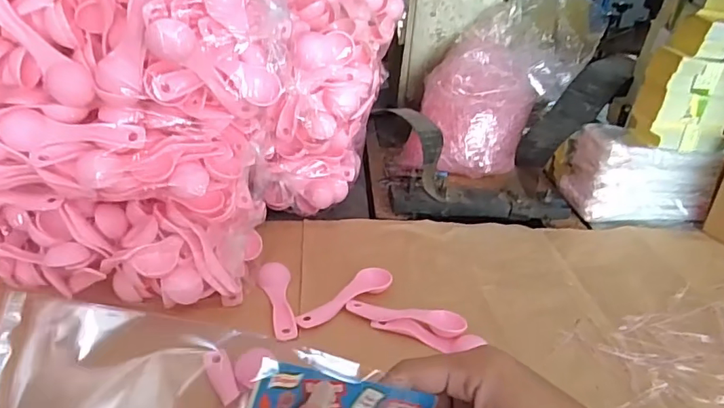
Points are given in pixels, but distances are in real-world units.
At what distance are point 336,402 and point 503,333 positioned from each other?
0.905 feet

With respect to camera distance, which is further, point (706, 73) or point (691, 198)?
point (691, 198)

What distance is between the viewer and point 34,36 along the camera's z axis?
15.88 inches

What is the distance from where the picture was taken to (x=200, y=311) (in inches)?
18.72

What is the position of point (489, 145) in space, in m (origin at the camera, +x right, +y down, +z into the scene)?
(0.185, -0.084, 0.740)

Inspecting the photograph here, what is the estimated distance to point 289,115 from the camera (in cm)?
54.1

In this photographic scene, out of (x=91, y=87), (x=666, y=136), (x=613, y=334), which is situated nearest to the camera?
(x=91, y=87)

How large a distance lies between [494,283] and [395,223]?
147 millimetres

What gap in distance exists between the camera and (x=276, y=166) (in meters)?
0.604

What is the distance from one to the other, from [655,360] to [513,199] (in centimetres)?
28.0

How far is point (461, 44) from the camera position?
80.5cm

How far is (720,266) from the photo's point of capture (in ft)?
1.944

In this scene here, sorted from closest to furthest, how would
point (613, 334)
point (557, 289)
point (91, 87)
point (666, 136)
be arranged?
point (91, 87), point (613, 334), point (557, 289), point (666, 136)

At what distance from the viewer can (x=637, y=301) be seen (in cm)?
51.2

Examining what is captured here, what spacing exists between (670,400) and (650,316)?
0.095 metres

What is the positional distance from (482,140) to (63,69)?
0.520 metres

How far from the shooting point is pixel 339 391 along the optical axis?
24.4 centimetres

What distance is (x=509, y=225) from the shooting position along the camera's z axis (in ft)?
2.112

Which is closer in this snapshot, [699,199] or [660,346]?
[660,346]

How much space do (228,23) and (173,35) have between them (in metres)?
0.045

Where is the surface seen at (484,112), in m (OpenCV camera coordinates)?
(0.174, -0.130, 0.726)

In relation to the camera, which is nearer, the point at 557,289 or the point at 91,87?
the point at 91,87

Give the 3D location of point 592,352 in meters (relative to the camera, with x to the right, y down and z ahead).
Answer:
(0.209, 0.135, 0.454)
